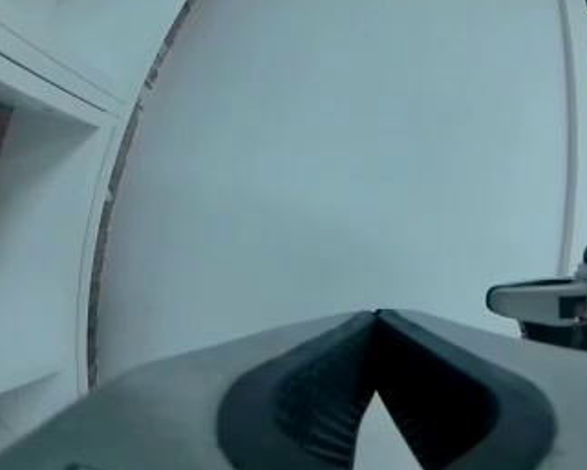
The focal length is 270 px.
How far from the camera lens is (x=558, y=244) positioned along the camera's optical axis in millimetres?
434

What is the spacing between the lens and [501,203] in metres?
0.46

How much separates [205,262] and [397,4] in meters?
0.75

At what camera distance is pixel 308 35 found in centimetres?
54.2

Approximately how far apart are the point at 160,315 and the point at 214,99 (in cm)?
49.5

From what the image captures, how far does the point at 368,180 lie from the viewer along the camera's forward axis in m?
0.52

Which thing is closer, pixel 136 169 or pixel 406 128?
pixel 406 128

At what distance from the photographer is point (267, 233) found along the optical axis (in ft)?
1.88

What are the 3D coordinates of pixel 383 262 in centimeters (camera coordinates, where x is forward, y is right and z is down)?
(52.4, 17.1, 5.7)

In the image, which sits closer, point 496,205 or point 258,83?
point 496,205

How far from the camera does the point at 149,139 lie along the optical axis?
632mm

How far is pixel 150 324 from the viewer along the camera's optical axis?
0.65 meters

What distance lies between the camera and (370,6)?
506mm

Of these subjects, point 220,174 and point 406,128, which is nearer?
point 406,128

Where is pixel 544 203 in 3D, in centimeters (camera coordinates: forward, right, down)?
(43.9, 53.8, -4.7)

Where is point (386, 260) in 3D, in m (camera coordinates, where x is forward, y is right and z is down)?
(0.522, 0.178, 0.054)

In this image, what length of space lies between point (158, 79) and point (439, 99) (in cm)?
68.0

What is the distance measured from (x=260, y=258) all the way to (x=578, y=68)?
36.57 inches

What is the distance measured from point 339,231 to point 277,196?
0.14 meters

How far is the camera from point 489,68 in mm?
450

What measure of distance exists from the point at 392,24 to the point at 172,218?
67.0 cm
